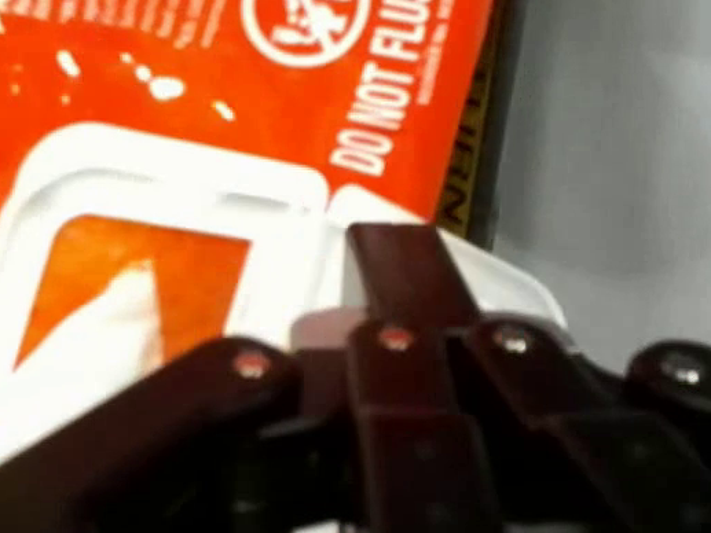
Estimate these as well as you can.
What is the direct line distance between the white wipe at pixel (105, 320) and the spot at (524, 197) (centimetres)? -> 24.5 cm
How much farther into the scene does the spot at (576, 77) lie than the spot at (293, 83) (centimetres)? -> 18.3 cm
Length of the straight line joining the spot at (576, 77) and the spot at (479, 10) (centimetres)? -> 17.9 cm
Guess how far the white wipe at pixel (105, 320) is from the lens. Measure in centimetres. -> 18.0 cm
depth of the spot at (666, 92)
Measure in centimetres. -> 33.3 cm
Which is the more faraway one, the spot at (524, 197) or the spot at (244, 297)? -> the spot at (524, 197)
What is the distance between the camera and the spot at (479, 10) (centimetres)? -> 19.9 cm
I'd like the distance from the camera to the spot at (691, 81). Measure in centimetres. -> 32.4 cm
